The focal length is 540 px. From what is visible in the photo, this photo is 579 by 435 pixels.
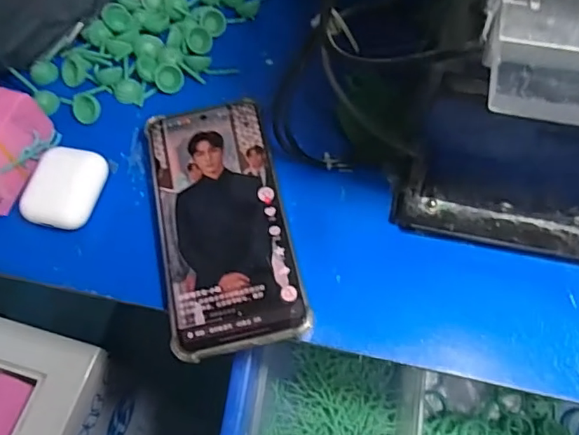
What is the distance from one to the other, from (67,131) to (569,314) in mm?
333

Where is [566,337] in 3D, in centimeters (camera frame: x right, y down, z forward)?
(15.1, 6.5, 29.3)

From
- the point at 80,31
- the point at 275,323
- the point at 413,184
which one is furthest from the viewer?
the point at 80,31

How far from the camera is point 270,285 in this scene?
0.989ft

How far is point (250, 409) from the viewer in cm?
36.4

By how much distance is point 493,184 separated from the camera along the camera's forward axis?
11.58 inches

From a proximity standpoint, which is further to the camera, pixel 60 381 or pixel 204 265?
pixel 60 381

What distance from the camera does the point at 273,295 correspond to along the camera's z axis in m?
0.299

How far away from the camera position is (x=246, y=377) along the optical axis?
360 mm

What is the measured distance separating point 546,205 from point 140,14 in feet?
1.040

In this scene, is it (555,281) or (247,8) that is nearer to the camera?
(555,281)

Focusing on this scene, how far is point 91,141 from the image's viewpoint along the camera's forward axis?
36.4 centimetres

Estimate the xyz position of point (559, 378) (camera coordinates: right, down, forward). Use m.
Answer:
(0.142, 0.085, 0.284)

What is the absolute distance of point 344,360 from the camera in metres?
0.414

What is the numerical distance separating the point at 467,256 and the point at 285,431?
0.189 m

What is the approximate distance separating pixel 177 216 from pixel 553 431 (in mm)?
306

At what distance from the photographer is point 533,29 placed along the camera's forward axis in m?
0.182

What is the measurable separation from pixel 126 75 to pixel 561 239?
0.304 m

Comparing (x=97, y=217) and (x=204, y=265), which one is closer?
(x=204, y=265)

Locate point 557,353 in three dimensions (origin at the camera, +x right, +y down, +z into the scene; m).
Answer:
(0.144, 0.073, 0.288)

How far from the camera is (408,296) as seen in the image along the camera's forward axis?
31.0 cm

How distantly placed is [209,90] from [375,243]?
164mm

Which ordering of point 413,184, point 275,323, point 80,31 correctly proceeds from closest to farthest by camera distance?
point 275,323 → point 413,184 → point 80,31
